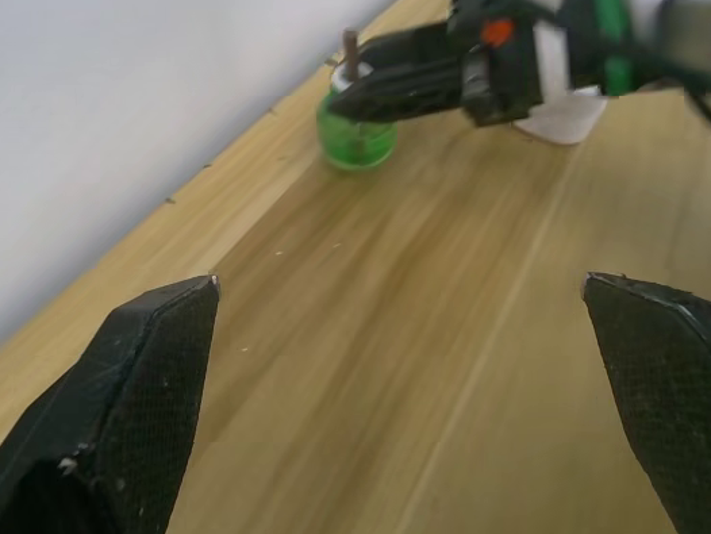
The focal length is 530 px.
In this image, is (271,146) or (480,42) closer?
(480,42)

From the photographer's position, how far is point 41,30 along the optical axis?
0.673 feet

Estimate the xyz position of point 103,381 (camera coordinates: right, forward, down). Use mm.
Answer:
(-31, 66, 14)

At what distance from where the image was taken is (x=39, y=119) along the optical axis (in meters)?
0.220

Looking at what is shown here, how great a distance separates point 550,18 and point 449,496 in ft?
0.642

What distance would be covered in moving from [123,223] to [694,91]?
274 millimetres

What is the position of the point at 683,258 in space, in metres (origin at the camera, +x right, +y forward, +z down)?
(0.183, 0.295, -0.005)

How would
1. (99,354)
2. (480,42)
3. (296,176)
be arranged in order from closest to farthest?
(99,354) → (480,42) → (296,176)

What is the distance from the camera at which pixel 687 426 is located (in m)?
0.072

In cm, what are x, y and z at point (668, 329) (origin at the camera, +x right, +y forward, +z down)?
(4.5, 7.7, 0.9)

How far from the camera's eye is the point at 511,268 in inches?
11.16

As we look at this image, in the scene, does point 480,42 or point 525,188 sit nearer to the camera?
point 480,42

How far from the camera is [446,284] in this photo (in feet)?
0.905

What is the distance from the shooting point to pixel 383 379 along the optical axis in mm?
244

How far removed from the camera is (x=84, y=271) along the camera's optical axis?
272 millimetres

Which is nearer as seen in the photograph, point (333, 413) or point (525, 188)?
point (333, 413)

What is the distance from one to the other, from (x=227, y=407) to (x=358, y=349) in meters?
0.064

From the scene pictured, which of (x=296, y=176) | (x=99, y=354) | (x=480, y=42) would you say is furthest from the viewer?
(x=296, y=176)

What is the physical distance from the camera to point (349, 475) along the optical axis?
22.0cm

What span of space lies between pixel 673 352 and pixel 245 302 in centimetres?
21.4

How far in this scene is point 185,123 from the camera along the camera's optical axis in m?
0.296

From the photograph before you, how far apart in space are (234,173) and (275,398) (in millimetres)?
143

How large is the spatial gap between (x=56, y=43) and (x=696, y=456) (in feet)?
0.813
